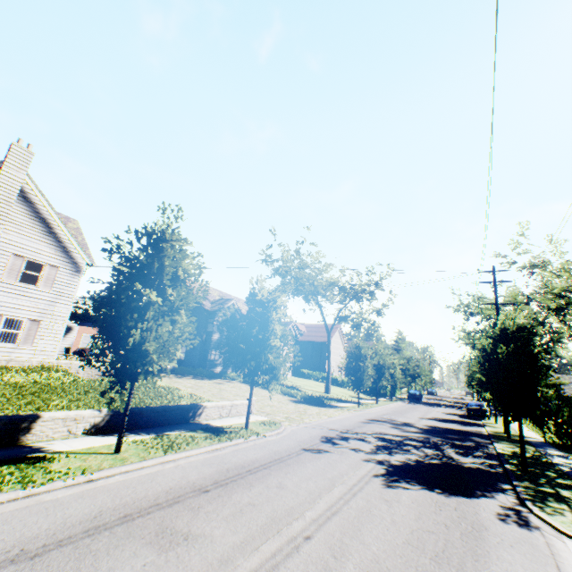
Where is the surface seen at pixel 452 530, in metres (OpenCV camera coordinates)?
(3.61, 5.29, 6.19)

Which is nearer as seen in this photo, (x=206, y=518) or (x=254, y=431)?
(x=206, y=518)

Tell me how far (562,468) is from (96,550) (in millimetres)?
17323

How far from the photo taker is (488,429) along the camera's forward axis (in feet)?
72.0

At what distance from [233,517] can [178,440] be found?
530cm

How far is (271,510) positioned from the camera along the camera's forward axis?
20.3 ft

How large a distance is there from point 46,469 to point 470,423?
3008cm

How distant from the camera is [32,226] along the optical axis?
17.5 meters

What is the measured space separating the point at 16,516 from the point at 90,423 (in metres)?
5.18

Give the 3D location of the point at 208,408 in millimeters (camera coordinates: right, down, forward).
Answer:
(-3871, 6153, 14320)

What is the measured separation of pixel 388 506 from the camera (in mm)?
7000

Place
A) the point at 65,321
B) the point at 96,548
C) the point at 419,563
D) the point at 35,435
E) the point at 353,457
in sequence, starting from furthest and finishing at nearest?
the point at 65,321 → the point at 353,457 → the point at 35,435 → the point at 419,563 → the point at 96,548

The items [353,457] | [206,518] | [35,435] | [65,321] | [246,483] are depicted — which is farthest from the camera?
[65,321]

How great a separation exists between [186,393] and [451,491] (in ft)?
54.1

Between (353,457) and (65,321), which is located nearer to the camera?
(353,457)

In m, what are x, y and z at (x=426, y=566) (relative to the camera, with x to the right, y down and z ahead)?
(2.40, 4.78, 4.88)

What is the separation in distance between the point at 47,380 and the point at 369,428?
1894cm

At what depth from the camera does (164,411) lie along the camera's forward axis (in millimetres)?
12227

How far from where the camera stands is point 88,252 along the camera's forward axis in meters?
20.9

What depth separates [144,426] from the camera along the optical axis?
11.4 m

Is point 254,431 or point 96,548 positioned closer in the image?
point 96,548

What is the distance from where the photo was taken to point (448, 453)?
13195 millimetres

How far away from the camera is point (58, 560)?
13.4ft
